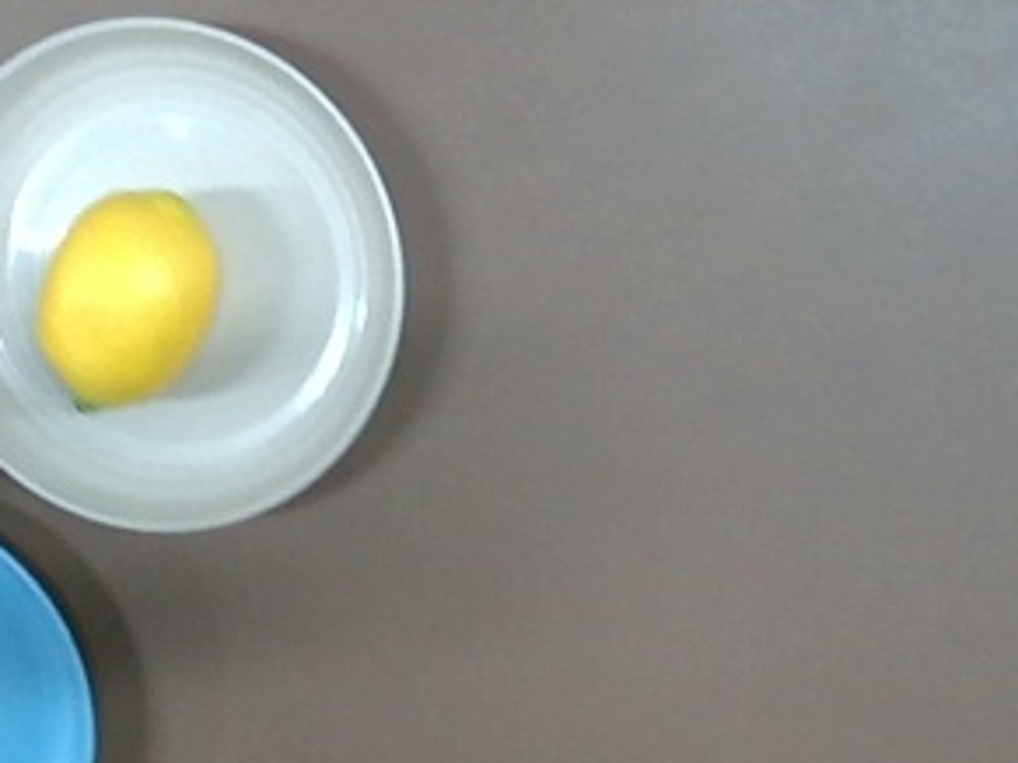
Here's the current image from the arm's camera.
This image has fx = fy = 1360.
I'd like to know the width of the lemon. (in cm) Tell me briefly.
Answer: The real width of the lemon is roughly 6.3 cm.
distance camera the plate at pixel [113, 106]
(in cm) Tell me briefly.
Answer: The plate at pixel [113, 106] appears at a camera distance of 53.2 cm.
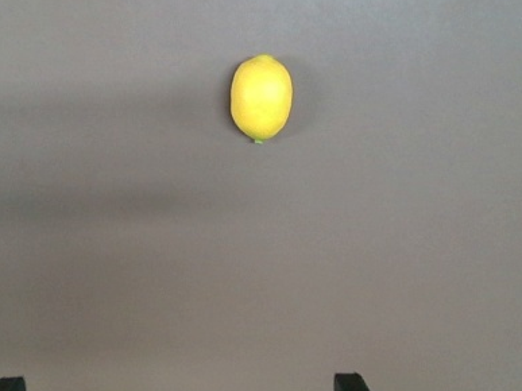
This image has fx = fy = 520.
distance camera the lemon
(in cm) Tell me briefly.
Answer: The lemon appears at a camera distance of 51.4 cm.
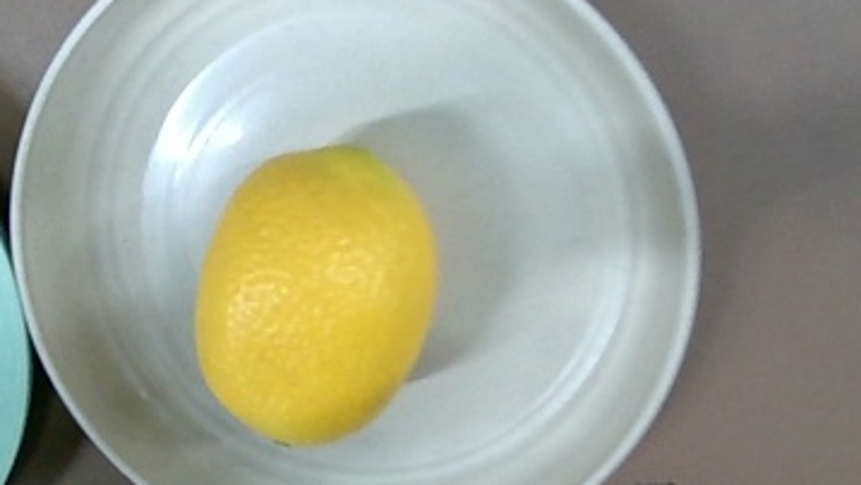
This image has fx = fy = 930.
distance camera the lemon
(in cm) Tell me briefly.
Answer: The lemon appears at a camera distance of 22.6 cm.
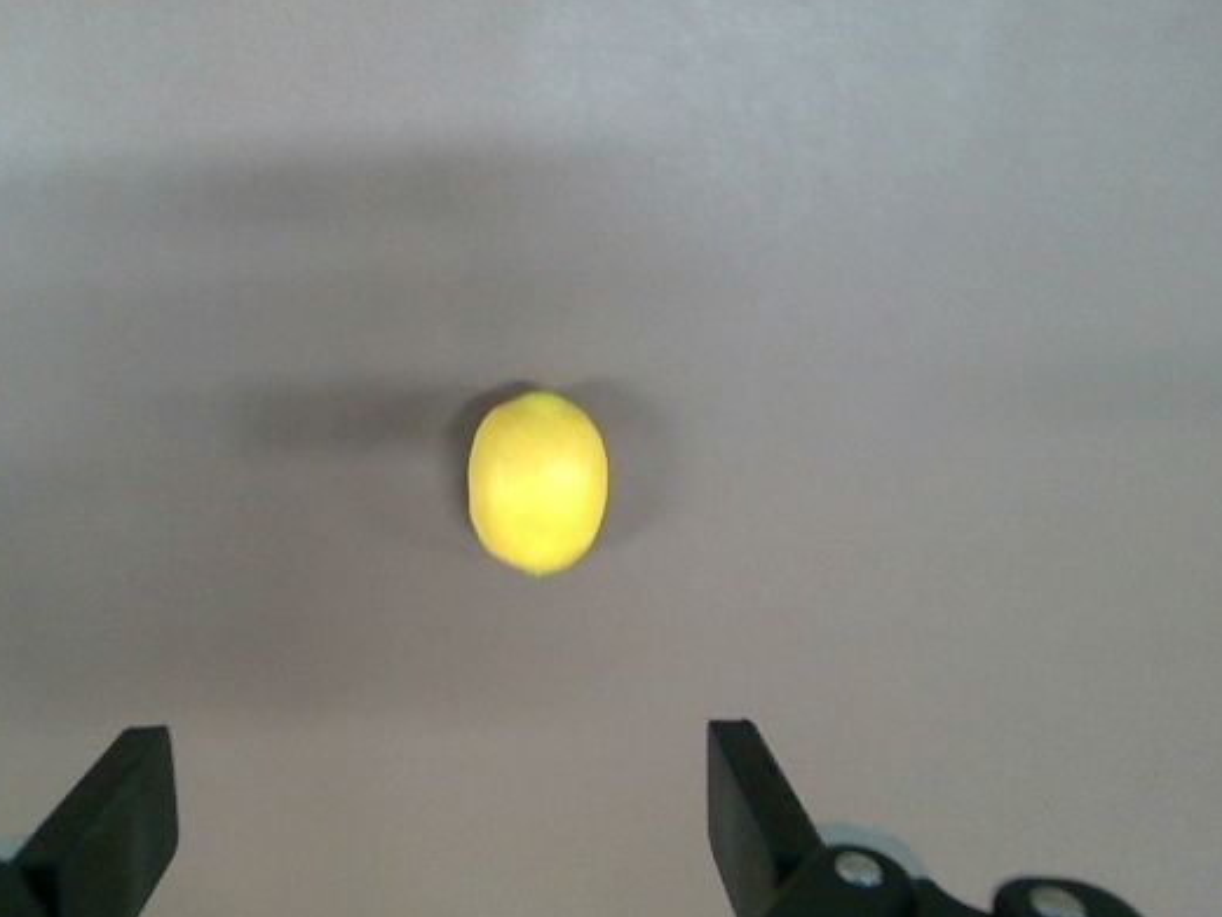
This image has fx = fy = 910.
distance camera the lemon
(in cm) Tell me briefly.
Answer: The lemon appears at a camera distance of 38.1 cm.
